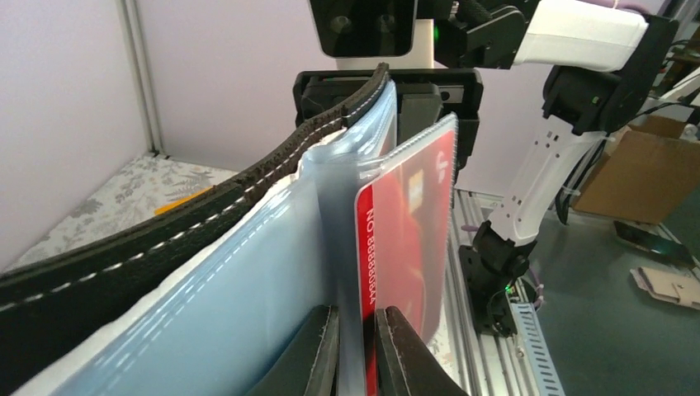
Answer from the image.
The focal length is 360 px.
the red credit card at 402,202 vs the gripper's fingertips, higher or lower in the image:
Higher.
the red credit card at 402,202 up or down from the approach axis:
Up.
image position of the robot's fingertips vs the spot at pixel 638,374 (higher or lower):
Higher.
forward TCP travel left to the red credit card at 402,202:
1.6 centimeters.
